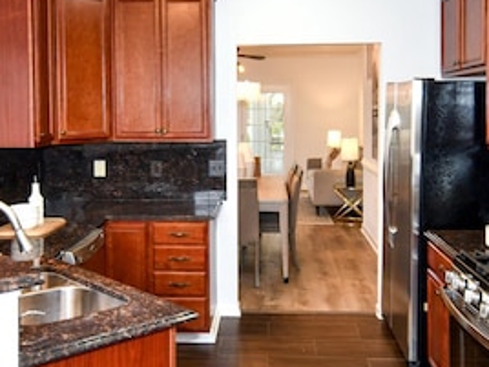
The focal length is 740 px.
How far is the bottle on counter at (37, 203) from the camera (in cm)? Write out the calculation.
Edges: (35, 176), (37, 225)
Physical size: about 23.8 cm
Size in the image = sqrt((37 - 35)^2 + (225 - 176)^2) = 49 px
Distance from the camera = focal length * physical size / size in the image = 740 * 23.8 / 49 = 359.4 cm
